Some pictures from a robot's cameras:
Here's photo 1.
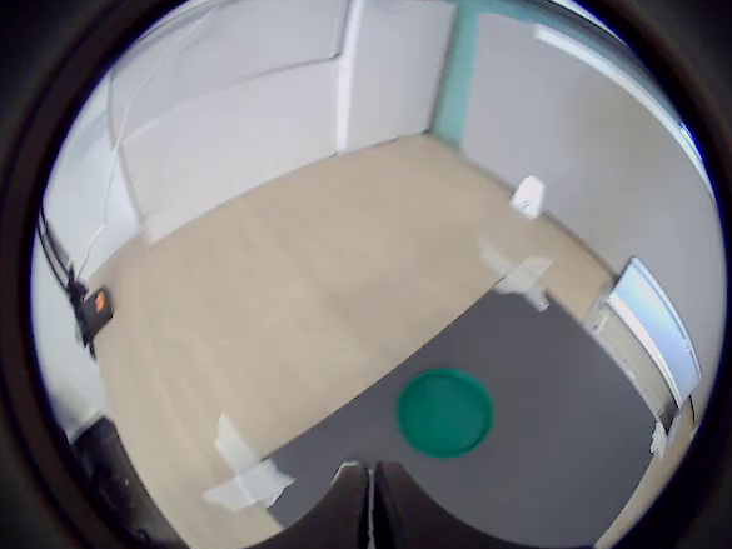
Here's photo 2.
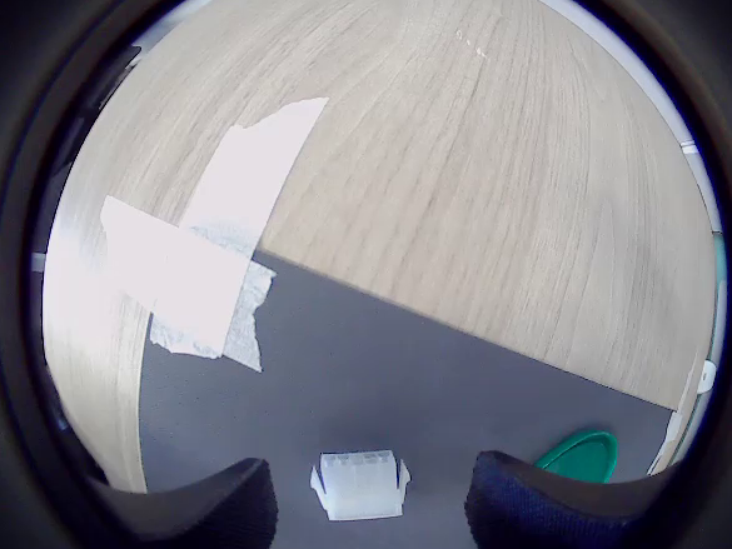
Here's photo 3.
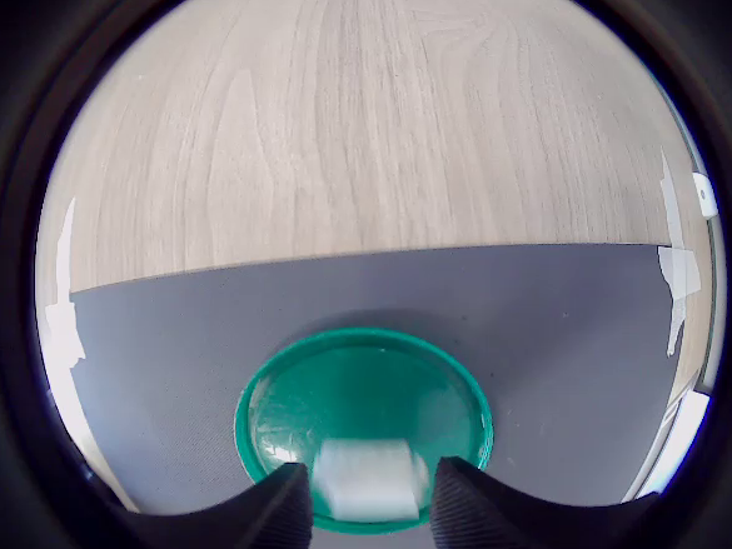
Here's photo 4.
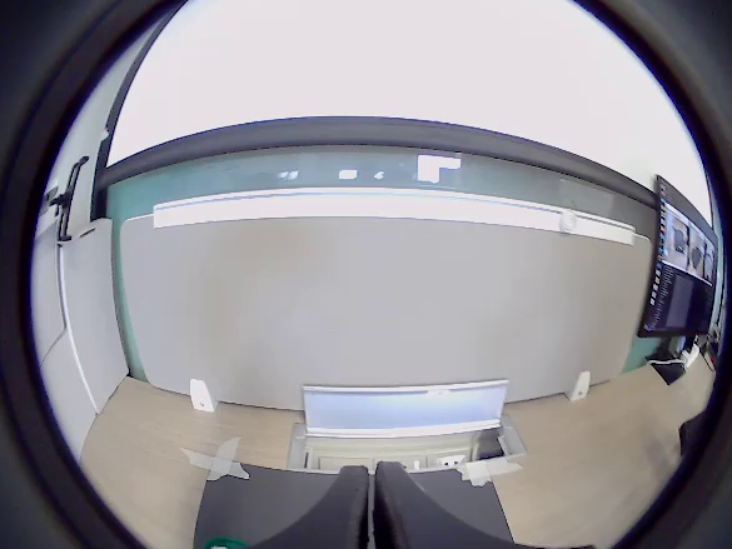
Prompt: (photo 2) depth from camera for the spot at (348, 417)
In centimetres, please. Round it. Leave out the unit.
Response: 10

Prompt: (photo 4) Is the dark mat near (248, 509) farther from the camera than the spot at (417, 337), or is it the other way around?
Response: spot at (417, 337)

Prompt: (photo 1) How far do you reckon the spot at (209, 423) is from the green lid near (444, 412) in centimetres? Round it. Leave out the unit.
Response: 22

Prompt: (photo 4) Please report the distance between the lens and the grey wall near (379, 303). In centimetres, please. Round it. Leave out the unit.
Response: 46

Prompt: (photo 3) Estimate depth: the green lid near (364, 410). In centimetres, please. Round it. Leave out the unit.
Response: 10

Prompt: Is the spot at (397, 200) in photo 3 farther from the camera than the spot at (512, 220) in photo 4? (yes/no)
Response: No.

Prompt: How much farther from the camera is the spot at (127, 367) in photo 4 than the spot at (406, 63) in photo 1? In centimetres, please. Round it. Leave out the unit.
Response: 9

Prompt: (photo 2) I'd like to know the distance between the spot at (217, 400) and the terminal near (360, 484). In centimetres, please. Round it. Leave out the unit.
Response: 5

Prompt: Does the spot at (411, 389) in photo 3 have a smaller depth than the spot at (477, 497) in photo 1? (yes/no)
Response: Yes.

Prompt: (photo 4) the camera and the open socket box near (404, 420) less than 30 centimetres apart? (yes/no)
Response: No.

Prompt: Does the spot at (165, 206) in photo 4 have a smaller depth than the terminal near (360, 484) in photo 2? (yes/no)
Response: No.

